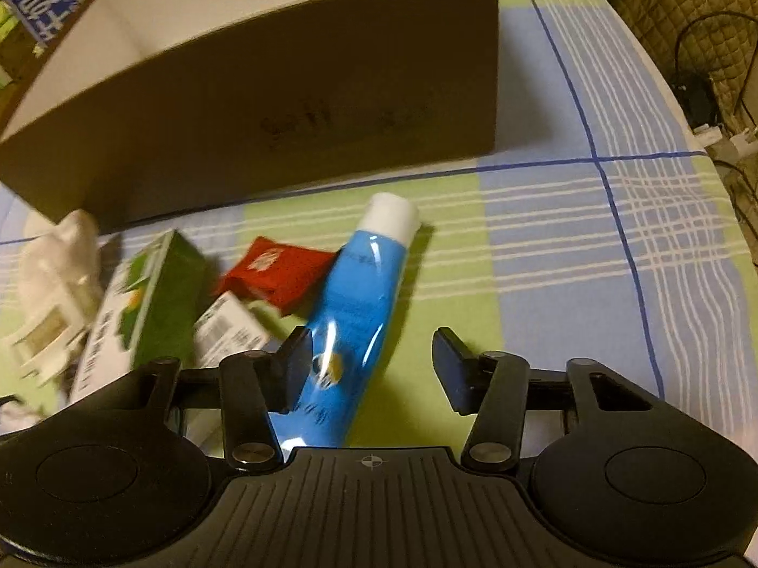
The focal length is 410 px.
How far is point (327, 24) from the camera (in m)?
0.15
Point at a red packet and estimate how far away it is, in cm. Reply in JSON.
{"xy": [274, 271], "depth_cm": 19.4}
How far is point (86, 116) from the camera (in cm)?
16.8
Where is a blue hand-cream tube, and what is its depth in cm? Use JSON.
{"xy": [349, 318], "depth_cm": 18.5}
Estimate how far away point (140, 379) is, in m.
0.07
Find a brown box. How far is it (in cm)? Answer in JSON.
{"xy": [322, 35], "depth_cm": 15.1}
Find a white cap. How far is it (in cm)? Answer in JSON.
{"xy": [388, 215], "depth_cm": 19.5}
